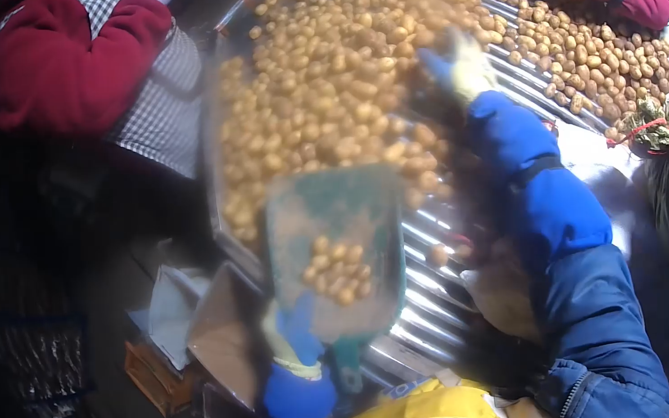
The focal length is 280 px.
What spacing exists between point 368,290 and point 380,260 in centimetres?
4.9

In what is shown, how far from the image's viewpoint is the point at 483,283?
33.9 centimetres

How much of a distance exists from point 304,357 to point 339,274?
13.3cm

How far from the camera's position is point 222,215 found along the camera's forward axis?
1.626 feet

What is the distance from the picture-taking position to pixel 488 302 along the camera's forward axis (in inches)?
13.24

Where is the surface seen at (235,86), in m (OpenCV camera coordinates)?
(-0.224, -0.256, 0.533)

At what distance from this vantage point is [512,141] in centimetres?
25.8

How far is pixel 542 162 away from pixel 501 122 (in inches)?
2.70

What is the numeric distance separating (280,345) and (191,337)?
32.2 centimetres

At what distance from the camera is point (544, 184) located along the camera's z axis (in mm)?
222

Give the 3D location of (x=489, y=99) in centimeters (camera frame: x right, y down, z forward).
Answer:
(19.7, -14.1, 29.5)

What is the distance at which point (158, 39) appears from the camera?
0.341 metres

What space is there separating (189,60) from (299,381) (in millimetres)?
670

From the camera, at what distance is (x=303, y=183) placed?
38.5 centimetres

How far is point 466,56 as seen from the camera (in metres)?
0.338

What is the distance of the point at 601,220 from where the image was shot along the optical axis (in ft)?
0.576

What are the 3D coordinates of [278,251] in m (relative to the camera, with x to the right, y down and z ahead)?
(-0.082, 0.062, 0.395)
